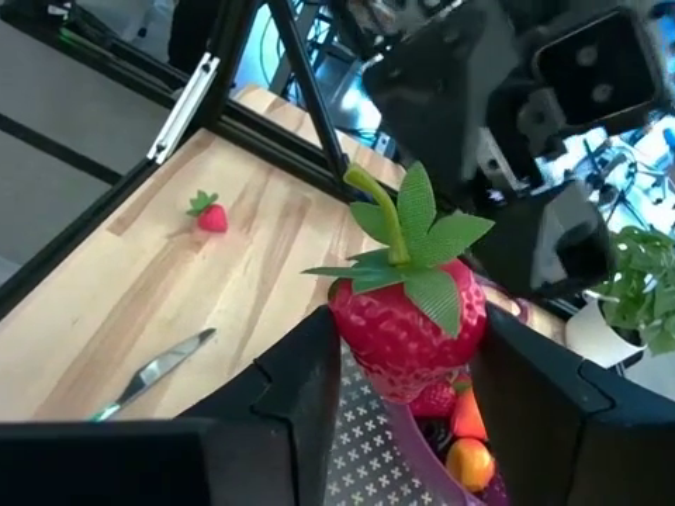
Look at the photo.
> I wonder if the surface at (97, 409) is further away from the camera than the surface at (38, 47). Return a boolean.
false
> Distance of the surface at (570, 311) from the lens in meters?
0.725
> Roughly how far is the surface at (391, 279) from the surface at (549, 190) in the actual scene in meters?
0.137
